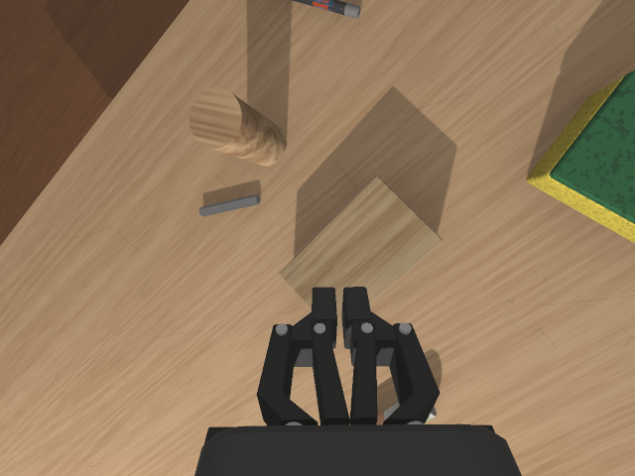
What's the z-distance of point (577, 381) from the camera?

21.2 centimetres

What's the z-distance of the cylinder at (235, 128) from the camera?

17.8 centimetres

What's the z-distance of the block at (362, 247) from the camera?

20.8 centimetres

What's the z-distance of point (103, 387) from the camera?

32.5 centimetres

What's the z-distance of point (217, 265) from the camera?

27.6 centimetres

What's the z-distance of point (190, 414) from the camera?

30.0 centimetres

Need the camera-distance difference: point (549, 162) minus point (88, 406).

-14.7 centimetres

